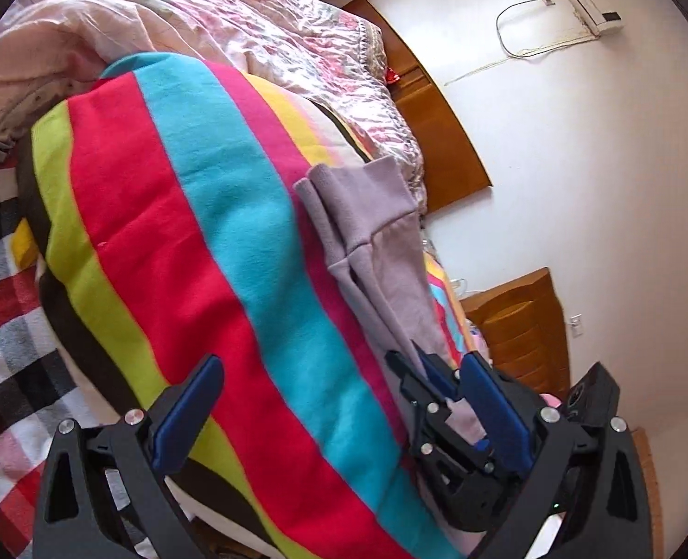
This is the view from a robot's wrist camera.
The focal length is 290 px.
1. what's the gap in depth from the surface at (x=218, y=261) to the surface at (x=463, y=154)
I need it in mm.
1282 mm
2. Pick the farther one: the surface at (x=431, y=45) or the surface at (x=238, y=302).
The surface at (x=431, y=45)
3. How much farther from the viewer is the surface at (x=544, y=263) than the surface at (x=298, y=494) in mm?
1356 mm
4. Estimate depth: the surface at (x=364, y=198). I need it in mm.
236 mm
